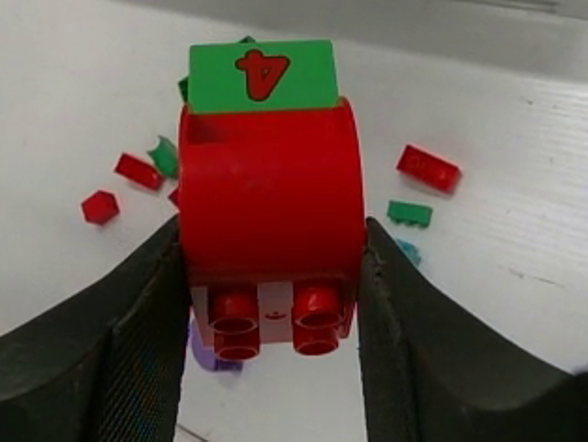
Is pulling the green brick @ (294, 72) to the left in the photo a way to move it away from the red lego @ (423, 166)?
=> Yes
Suppose the red lego @ (423, 166) gets packed so it sits right over the green brick @ (294, 72). In the photo, does the red lego @ (423, 166) move left or right?
=> Left
In a depth map from this camera where larger values mean farther, would the red lego @ (423, 166) have a smaller value than the green brick @ (294, 72)?
=> No
Ranking the objects by how close they appear to the image's bottom edge, closest first, does the green brick @ (294, 72) rank above the red lego @ (423, 166)?
=> No
